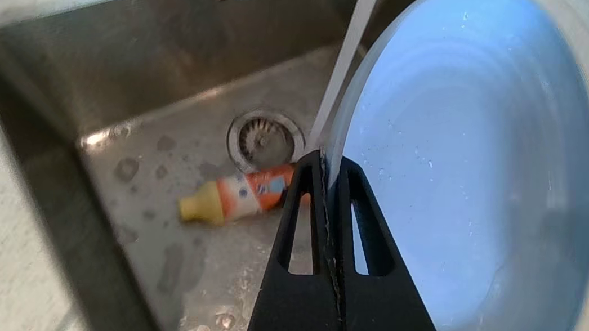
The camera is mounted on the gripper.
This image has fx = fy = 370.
Of the spot at (247, 287) and the spot at (195, 4), the one sitting further away is the spot at (247, 287).
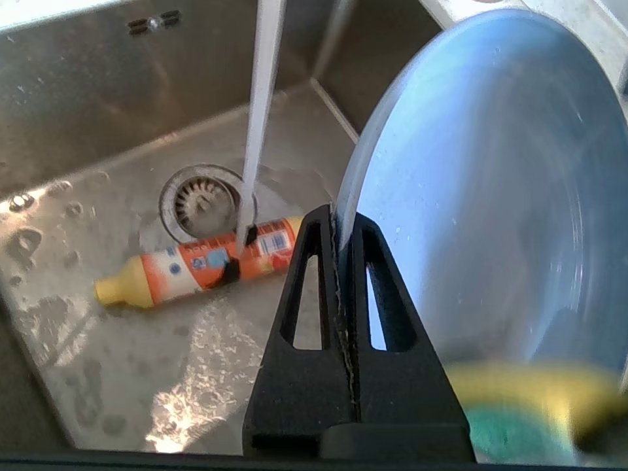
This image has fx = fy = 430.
Of the spot at (125, 56) and the spot at (186, 128), the one sitting further away is the spot at (186, 128).
